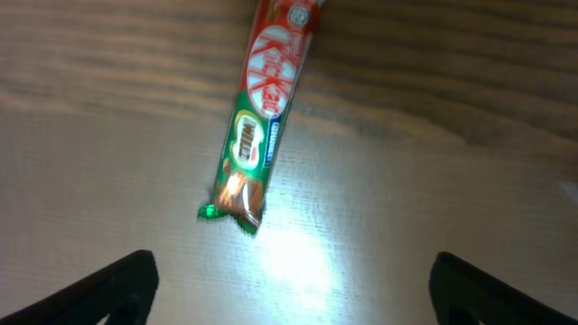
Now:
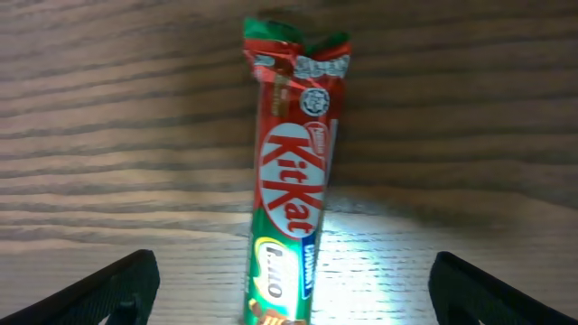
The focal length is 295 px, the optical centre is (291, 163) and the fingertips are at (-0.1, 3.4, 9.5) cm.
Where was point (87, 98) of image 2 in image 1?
out of view
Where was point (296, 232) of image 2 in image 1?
[268, 110]
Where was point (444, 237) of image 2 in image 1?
[373, 145]
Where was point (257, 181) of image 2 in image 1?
[246, 67]
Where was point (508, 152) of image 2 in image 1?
[426, 87]
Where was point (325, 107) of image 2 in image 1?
[306, 20]
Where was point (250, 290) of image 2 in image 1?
[226, 151]
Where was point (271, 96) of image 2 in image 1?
[269, 2]
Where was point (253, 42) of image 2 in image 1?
out of view
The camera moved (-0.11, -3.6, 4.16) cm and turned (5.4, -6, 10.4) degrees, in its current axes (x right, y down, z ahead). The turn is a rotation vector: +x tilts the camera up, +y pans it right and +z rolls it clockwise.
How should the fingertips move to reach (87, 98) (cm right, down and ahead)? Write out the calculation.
Match in image 1: out of view, so can't triangulate
Estimated depth ≈ 13.1 cm
Right of the camera = (x - centre x) × depth / focal length = (87 - 291) × 13.1 / 295 = -9.1 cm
Down from the camera = (y - centre y) × depth / focal length = (98 - 163) × 13.1 / 295 = -2.9 cm
From the fingertips = (right, down, depth) - fingertips = (-9.1, -2.9, 13.1) - (-0.1, 3.4, 9.5) = (-9.0, -6.3, 3.6) cm
Between the fingers? no
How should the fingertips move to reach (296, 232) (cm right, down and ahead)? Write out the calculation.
Match in image 1: (268, 110)
Lens distortion: small
With the camera's turn undone = (268, 110) rotated by (-5.4, 6, -10.4) degrees = (292, 140)
Shift in y = 140 - 232 = -92 px
Pixels from centre = 140 - 163 = -23 px
Depth = (focal length × move down - pixels from centre × move ahead) / shift = (295 × (-3.6) - (-23) × 4.16) / (-92) = (-1062 - (-95.68)) / (-92) = -966.32 / (-92) = 10.5 cm
Right of the camera = (x - centre x) × depth / focal length = (296 - 291) × 10.5 / 295 = 0.2 cm
Down from the camera = (y - centre y) × depth / focal length = (232 - 163) × 10.5 / 295 = 2.5 cm
From the fingertips = (right, down, depth) - fingertips = (0.2, 2.5, 10.5) - (-0.1, 3.4, 9.5) = (0.3, -0.9, 1.0) cm
Between the fingers? maybe
